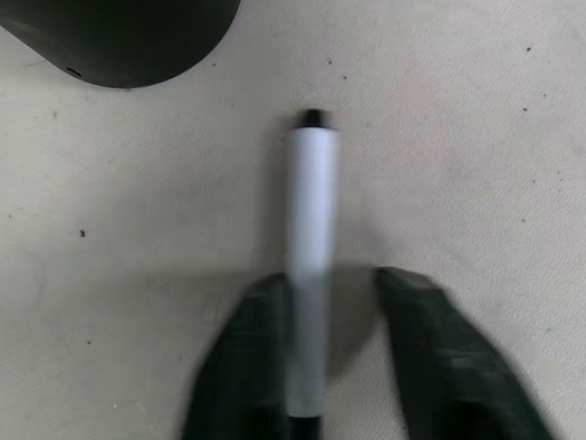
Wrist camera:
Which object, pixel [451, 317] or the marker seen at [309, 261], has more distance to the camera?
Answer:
the marker seen at [309, 261]
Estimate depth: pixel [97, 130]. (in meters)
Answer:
0.117 meters
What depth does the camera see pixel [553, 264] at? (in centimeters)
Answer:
10.8 centimeters
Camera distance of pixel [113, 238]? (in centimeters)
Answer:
11.2 centimeters
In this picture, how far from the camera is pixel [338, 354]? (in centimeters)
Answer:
10.4 centimeters
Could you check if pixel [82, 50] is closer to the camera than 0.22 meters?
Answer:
yes
